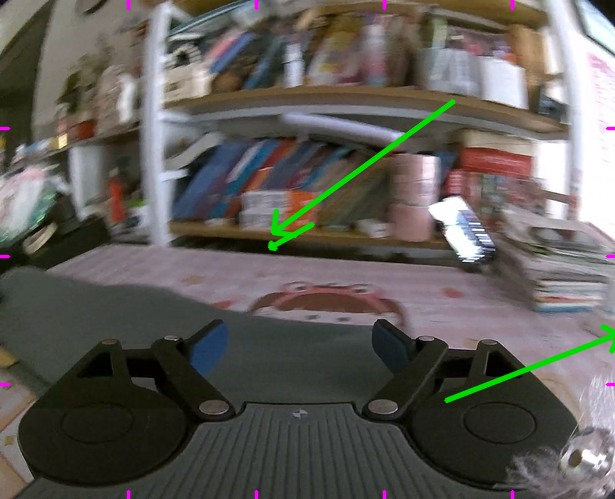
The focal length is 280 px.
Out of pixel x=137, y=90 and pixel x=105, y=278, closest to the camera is pixel x=105, y=278.
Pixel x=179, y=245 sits 26.1 inches from the camera.
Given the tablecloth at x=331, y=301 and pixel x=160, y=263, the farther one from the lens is pixel x=160, y=263.
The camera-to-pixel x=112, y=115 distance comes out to 20.8 inches.
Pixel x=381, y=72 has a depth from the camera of 18.2 inches.
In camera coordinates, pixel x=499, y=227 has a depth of 18.7 inches.
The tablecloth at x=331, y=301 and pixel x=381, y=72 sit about 17.5 inches from each other.
